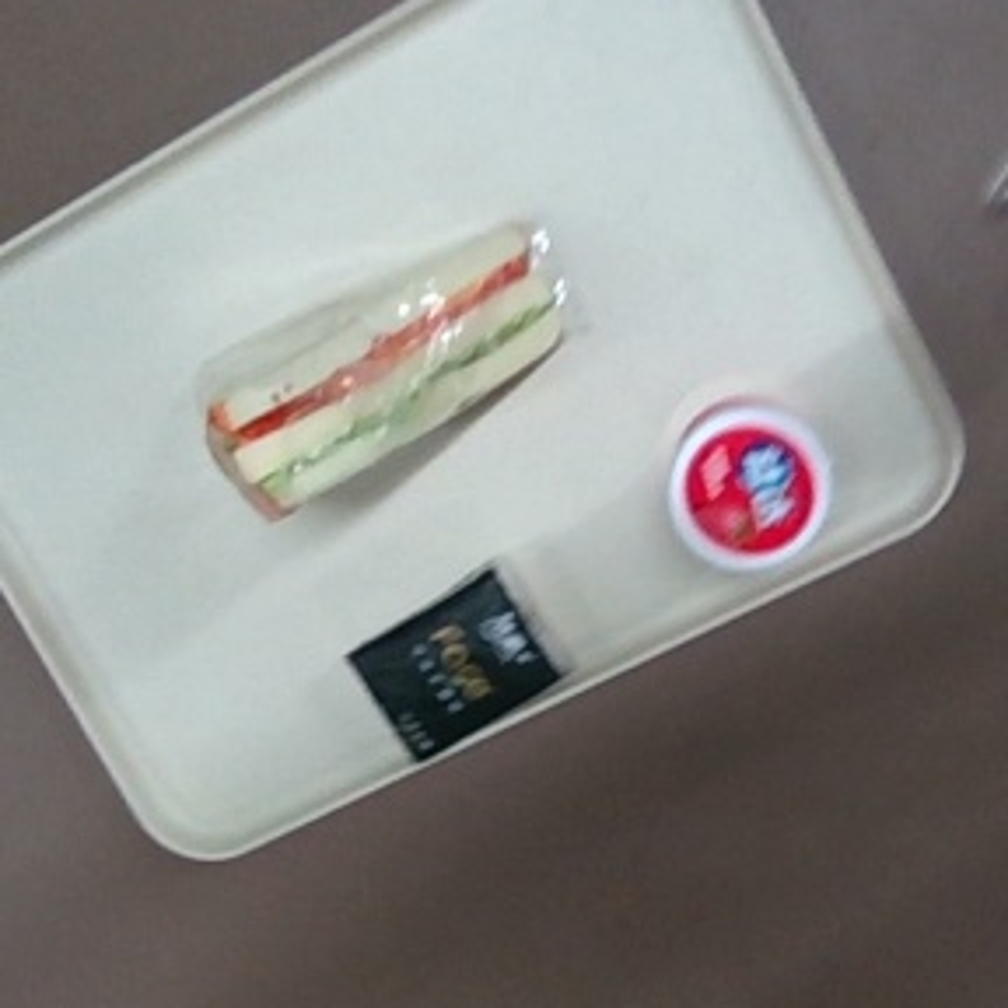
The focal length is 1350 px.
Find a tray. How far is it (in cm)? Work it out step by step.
Pixel: (586, 85)
Opposite edges: (0, 586), (836, 169)
Apparent size = √((836 − 0)² + (586 − 169)²) = 934 px
Real size ≈ 38.3 cm
Depth = focal length × real size / apparent size = 1350 × 38.3 / 934 = 55.4 cm
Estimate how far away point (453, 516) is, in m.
0.551
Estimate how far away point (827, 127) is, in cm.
50.8
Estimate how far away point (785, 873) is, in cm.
57.1
